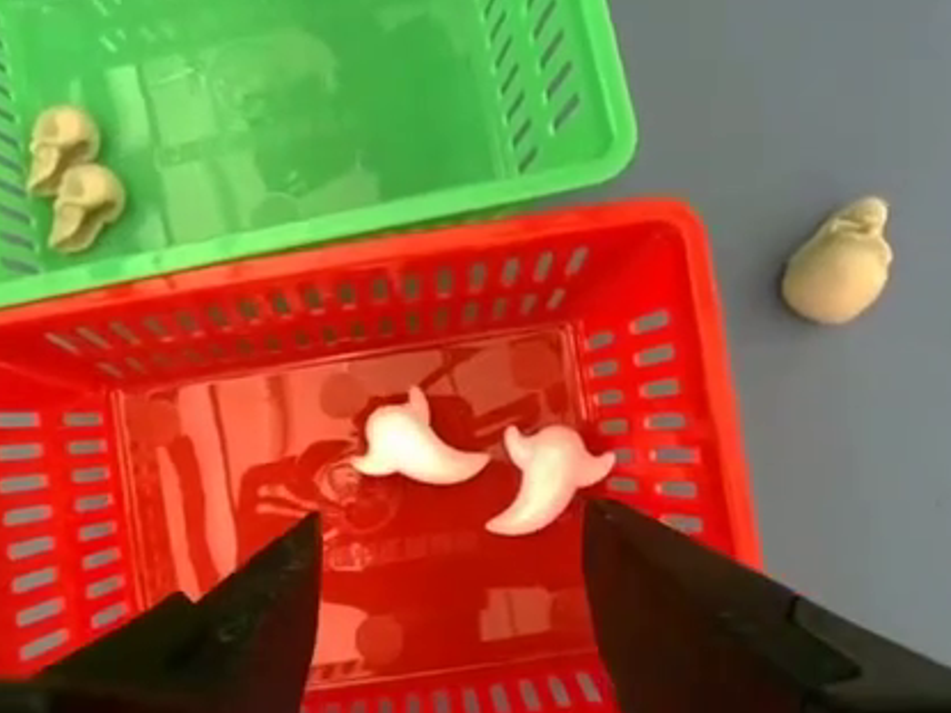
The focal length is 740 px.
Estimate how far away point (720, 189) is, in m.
0.193
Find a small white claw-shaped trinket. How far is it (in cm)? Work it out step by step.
Pixel: (560, 468)
Edges: (544, 525), (564, 426)
Span in pixels = sqrt((564 - 544)^2 + (525 - 426)^2) = 101 px
Real span: about 2.5 cm
Depth = focal length * real span / span in pixels = 740 * 2.5 / 101 = 18.3 cm
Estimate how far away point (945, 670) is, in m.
0.060
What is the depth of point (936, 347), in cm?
18.9
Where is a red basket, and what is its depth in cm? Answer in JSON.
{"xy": [154, 402], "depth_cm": 19.8}
